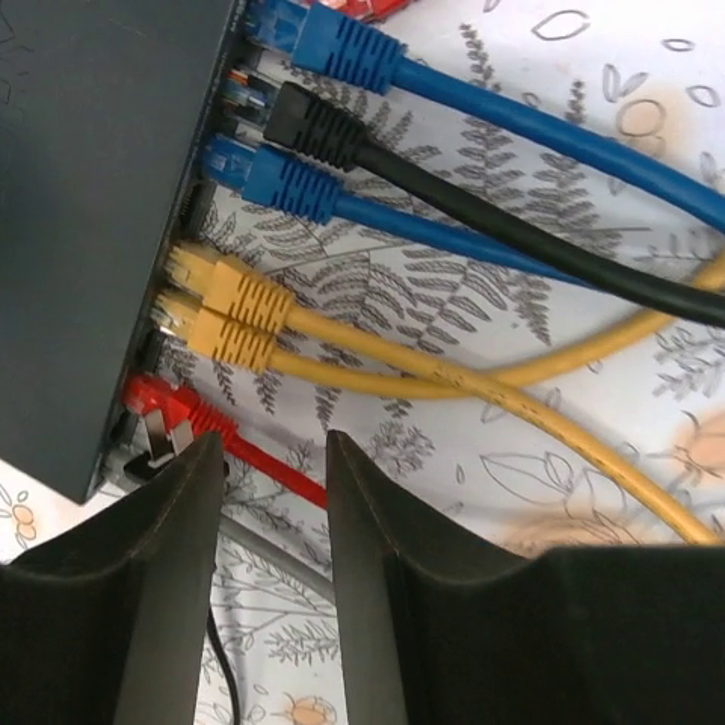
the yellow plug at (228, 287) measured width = 1.4 cm
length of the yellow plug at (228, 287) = 3.3 cm
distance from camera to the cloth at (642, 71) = 12.6 cm
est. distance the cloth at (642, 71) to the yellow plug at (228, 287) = 10.4 cm
